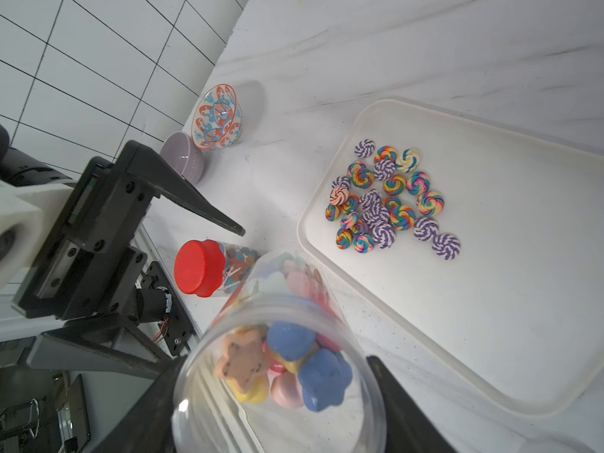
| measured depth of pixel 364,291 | 332 mm |
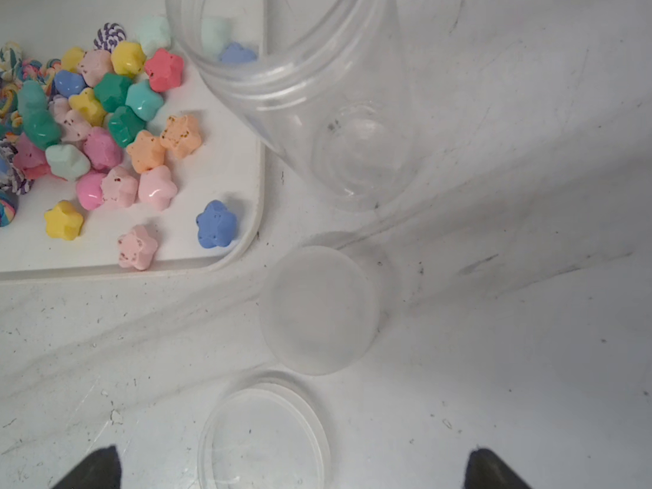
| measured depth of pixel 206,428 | 195 mm |
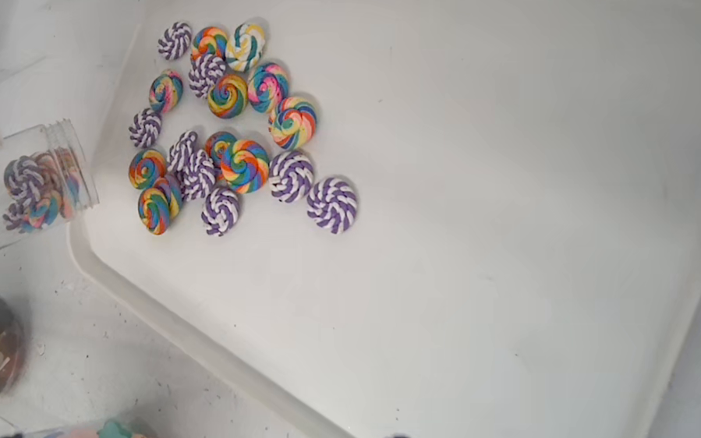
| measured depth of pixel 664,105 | 237 mm |
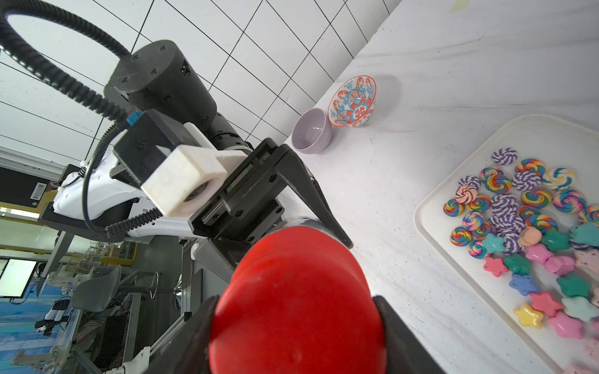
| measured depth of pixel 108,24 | 429 mm |
